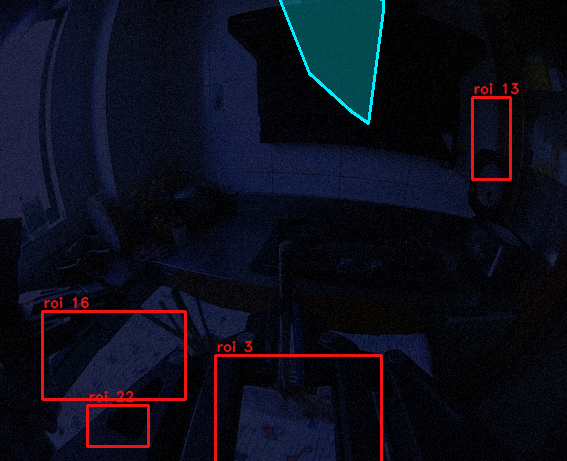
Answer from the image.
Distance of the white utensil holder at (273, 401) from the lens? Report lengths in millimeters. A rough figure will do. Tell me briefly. 261 mm or so.
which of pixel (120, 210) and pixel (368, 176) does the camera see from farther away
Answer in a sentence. It would be pixel (368, 176).
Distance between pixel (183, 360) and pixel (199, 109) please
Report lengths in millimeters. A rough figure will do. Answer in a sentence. My estimate is 1236 mm.
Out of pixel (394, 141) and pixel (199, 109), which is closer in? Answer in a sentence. Pixel (394, 141) is closer.
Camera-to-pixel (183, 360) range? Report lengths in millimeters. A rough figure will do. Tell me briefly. Looks like 63 mm.
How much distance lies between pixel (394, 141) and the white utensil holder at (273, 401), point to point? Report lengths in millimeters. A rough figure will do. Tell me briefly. About 950 mm apart.
